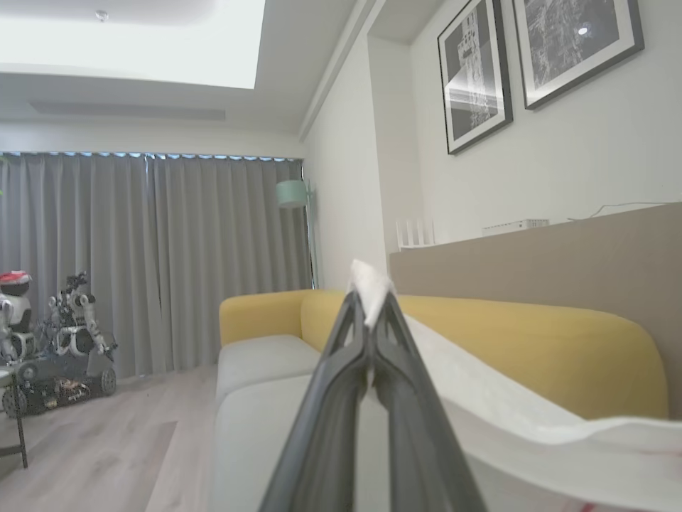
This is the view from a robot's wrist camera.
direct distance the spot at (300, 249)–the spot at (207, 127) (meters): 1.54
the spot at (371, 173) or the spot at (189, 324) farther away: spot at (189, 324)
the spot at (653, 292) camera distance (meters): 0.68
